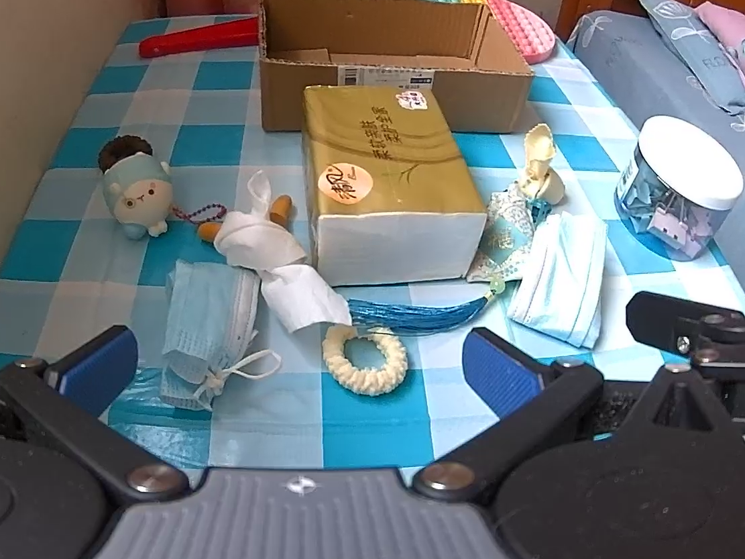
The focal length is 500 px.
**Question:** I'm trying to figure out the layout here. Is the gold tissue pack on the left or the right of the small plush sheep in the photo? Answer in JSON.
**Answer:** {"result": "right"}

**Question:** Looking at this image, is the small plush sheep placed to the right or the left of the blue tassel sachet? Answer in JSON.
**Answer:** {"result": "left"}

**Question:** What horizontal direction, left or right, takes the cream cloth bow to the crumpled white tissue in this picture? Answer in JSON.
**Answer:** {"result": "left"}

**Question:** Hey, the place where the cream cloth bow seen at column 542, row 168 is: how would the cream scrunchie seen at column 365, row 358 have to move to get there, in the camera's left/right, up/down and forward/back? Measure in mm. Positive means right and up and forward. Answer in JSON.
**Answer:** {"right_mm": 137, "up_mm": 111, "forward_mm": 62}

